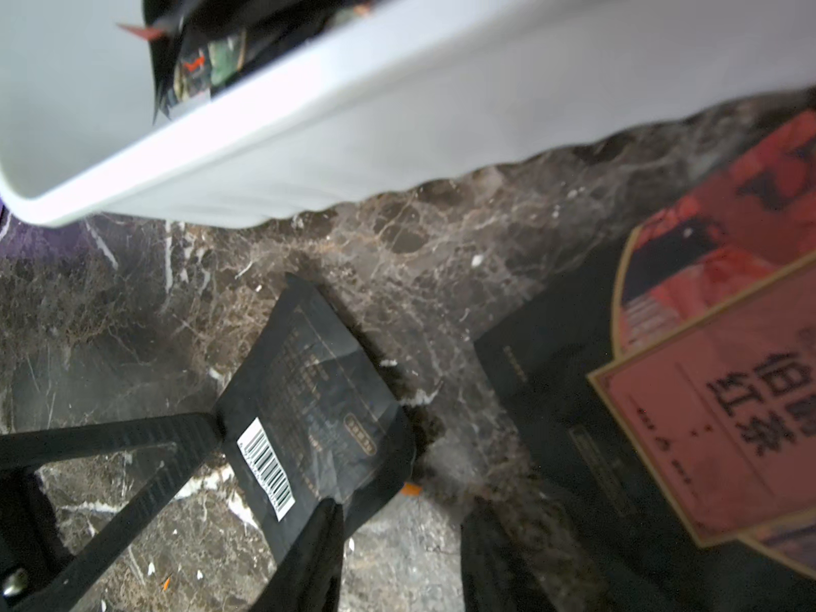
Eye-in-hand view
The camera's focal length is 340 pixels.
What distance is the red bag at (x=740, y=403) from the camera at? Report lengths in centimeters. 6.9 cm.
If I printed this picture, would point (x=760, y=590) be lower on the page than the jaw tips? Yes.
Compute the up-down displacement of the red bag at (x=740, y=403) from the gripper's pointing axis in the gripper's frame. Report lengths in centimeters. 4.2 cm up.
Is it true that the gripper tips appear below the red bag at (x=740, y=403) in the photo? Yes.
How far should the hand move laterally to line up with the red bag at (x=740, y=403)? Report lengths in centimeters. 6.9 cm to the right.
